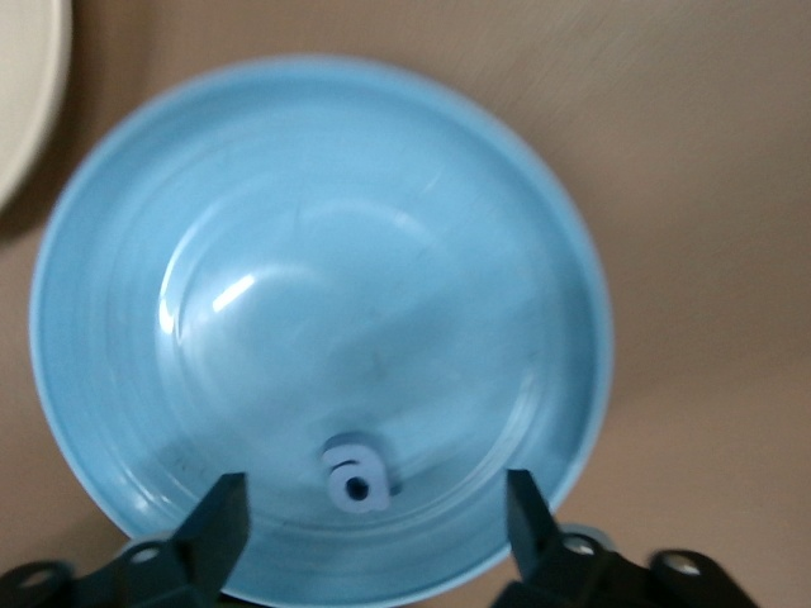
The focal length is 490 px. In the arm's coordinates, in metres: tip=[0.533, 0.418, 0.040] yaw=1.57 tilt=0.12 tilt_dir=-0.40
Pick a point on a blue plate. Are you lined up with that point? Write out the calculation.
Blue plate: at (311, 260)
Spot straight below the gripper: (384, 434)
Offset right in the picture ≈ -0.026 m
Offset up in the picture ≈ 0.071 m
Picture right, in the arm's axes = (cos(yaw), sin(yaw)) = (cos(1.57), sin(1.57)) = (0.001, 1.000)
Picture up, in the arm's axes = (-sin(yaw), cos(yaw)) = (-1.000, 0.001)
Move = offset right × picture right + offset up × picture up = -0.026 × (0.001, 1.000) + 0.071 × (-1.000, 0.001) = (-0.071, -0.026) m
New position = tip + move = (0.533, 0.418) + (-0.071, -0.026) = (0.462, 0.392) m
Distance to move = √((-0.071)² + (-0.026)²) = 0.076 m
Lined up (within 0.02 m)? 0.076 ≥ 0.02, so no
